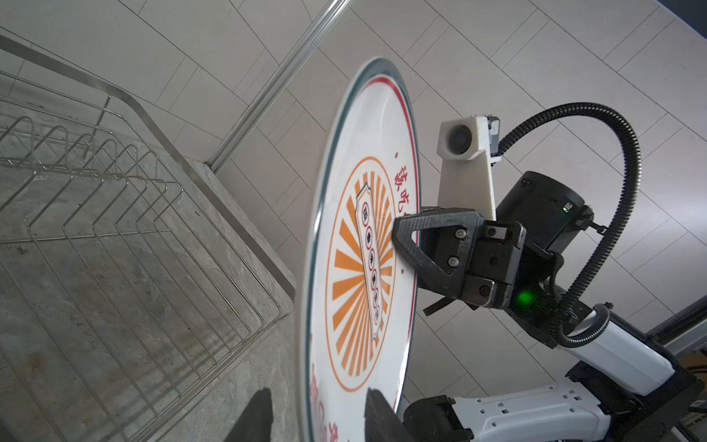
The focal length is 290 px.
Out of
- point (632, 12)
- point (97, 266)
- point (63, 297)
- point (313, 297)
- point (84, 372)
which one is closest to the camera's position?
point (313, 297)

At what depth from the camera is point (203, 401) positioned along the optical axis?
11.21 inches

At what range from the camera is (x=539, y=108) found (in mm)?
722

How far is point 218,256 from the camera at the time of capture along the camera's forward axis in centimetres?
50.5

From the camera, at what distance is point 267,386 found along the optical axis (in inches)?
14.89

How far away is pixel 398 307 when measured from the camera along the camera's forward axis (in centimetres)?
20.7

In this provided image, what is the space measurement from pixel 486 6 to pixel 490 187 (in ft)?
2.246

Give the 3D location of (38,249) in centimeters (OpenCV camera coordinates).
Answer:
(-32.5, 2.7, 25.2)

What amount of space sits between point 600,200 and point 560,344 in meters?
0.509

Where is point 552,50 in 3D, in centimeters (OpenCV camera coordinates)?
(43.3, -34.9, 72.2)

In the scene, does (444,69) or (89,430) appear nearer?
(89,430)

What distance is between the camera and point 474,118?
246 millimetres

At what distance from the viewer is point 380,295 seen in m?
0.181

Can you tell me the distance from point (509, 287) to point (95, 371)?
361mm

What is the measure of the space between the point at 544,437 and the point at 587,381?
0.317 ft

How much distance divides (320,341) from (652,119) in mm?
881

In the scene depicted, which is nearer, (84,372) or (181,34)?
(84,372)

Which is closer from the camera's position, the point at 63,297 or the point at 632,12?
the point at 63,297

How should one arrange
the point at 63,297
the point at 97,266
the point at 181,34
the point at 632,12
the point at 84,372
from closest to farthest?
1. the point at 84,372
2. the point at 63,297
3. the point at 97,266
4. the point at 181,34
5. the point at 632,12

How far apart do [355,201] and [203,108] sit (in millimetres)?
723

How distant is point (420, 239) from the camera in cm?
24.7

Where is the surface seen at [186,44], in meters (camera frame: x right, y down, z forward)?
(-0.343, -0.334, 0.564)

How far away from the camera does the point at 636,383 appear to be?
37.2cm
